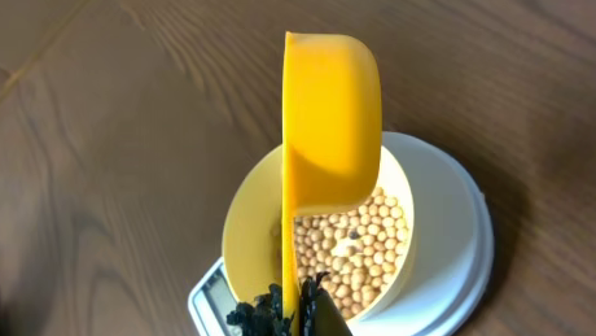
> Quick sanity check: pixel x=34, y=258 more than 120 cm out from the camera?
no
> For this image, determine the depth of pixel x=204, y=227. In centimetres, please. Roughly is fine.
Looks like 39 cm.
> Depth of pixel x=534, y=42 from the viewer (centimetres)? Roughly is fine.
The camera is 31 cm from pixel x=534, y=42.
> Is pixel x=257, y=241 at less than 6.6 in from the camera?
no
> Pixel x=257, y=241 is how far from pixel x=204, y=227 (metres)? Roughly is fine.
Roughly 0.13 m.
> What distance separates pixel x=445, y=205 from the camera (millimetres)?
It's 245 mm away.
